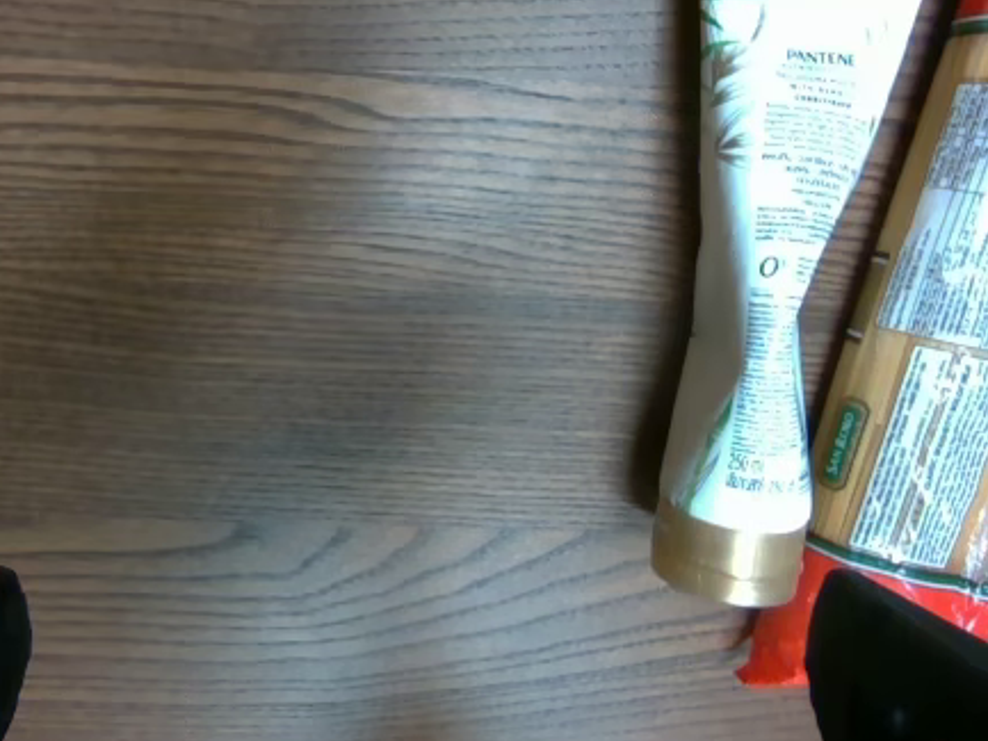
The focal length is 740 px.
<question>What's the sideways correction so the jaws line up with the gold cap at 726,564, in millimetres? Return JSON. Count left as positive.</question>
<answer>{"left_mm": -102}</answer>
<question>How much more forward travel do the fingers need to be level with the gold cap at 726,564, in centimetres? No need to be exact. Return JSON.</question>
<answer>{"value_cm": 11}</answer>
